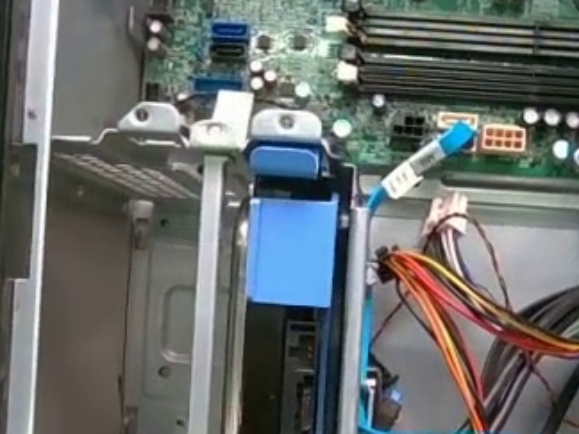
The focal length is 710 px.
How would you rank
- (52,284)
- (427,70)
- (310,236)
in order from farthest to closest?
(427,70) → (52,284) → (310,236)

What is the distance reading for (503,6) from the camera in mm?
318

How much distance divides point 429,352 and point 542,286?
60 mm

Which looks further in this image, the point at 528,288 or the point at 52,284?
the point at 528,288

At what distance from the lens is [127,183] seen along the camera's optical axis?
0.909 ft

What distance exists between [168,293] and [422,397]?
12.8 centimetres

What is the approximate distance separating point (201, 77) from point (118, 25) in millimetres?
41

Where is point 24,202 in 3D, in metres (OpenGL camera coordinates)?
(-0.062, 0.003, -0.171)

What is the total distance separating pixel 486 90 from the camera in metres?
0.309

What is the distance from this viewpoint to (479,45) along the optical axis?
311mm

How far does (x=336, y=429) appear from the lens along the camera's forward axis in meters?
0.181

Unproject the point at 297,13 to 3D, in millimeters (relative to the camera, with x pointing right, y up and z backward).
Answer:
(4, 90, -324)

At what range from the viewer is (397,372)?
321 mm

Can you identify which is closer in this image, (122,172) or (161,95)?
(122,172)

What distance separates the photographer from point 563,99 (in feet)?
1.003

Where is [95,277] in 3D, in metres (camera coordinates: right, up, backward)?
(-0.076, -0.024, -0.283)

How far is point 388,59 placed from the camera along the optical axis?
0.314 m

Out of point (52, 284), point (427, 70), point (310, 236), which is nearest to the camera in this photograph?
point (310, 236)

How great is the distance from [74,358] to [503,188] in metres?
0.196

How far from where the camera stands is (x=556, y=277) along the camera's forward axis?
31.7 centimetres

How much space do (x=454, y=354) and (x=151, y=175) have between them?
0.127m

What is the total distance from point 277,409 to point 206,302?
3.3 cm
